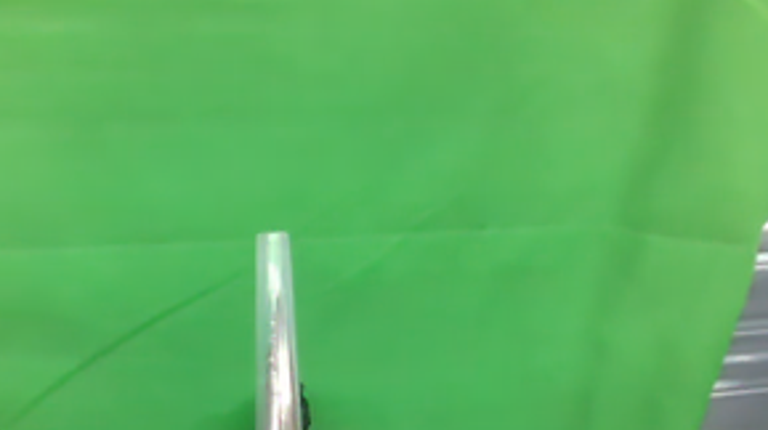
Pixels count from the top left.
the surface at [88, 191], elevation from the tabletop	0.0 cm
